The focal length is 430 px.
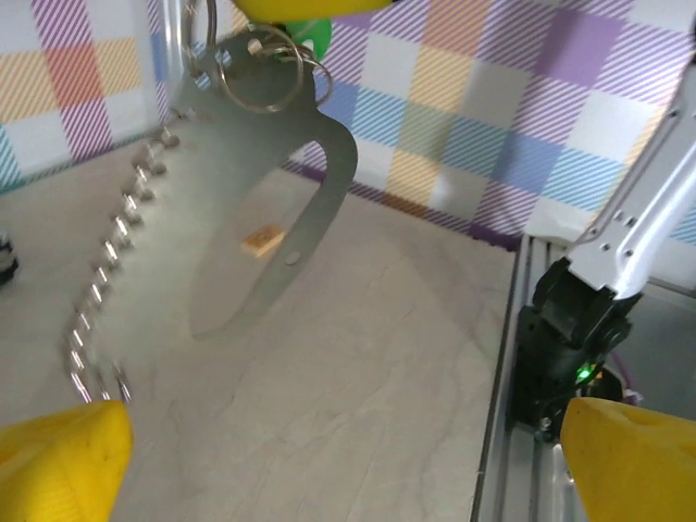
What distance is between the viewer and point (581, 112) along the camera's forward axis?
2.076 feet

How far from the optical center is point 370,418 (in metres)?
0.417

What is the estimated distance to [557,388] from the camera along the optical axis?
1.468 feet

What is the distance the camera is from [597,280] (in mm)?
390

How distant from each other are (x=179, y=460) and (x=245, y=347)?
13.3cm

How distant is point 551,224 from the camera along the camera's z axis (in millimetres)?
735

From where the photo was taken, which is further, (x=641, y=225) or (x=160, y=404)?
(x=160, y=404)

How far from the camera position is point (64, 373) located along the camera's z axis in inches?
15.83

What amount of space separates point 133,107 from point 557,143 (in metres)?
0.758

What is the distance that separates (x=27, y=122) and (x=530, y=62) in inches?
29.72

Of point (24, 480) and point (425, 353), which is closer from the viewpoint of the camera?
point (24, 480)

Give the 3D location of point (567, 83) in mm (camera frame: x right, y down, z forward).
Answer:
(331, -264, 622)

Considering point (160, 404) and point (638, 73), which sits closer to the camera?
point (160, 404)

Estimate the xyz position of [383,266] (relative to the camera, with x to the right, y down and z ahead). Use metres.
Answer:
(0.060, 0.007, 0.616)

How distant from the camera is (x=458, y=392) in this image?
460 millimetres

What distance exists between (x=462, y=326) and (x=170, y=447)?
0.358 metres

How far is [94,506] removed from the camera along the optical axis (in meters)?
0.081

